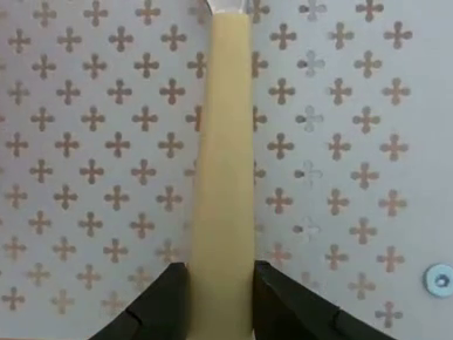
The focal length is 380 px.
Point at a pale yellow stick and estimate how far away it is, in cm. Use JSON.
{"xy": [220, 259], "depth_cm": 9.8}
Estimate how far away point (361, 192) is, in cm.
10.9
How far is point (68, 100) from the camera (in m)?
0.115
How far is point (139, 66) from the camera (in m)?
0.113
